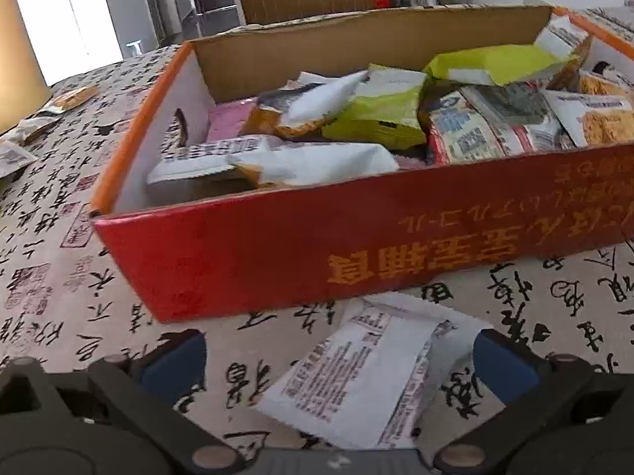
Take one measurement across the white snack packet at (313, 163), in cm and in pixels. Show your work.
Real span ≈ 5.7 cm
Edges: (241, 170), (392, 156)
Span in the image = sqrt((392 - 241)^2 + (170 - 156)^2) = 152 px
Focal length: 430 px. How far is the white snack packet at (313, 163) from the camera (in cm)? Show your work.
Depth = focal length * real span / span in the image = 430 * 5.7 / 152 = 16.1 cm
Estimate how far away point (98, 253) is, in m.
0.234
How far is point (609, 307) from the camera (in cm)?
17.1
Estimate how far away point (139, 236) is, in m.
0.148
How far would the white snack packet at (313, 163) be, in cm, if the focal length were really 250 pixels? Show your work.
Depth = focal length * real span / span in the image = 250 * 5.7 / 152 = 9.4 cm
